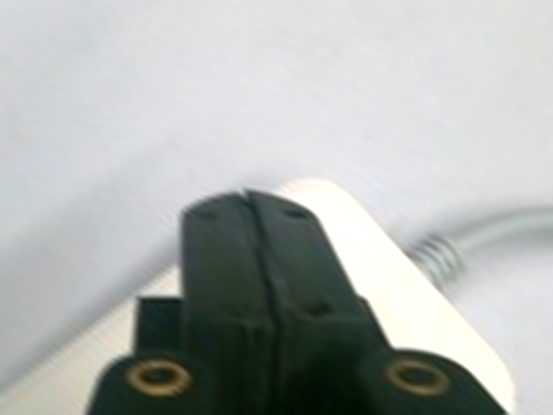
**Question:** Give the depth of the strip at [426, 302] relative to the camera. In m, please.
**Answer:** 0.171

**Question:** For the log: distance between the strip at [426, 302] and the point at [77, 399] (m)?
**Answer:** 0.079

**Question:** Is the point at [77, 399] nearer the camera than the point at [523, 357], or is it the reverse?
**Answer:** point at [77, 399]

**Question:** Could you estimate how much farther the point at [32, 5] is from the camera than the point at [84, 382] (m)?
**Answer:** 0.064

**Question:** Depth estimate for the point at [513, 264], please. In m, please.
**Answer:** 0.214

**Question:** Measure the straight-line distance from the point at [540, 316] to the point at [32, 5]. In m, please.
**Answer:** 0.166

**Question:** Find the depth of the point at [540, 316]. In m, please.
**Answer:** 0.210

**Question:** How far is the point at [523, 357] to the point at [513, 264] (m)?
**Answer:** 0.025

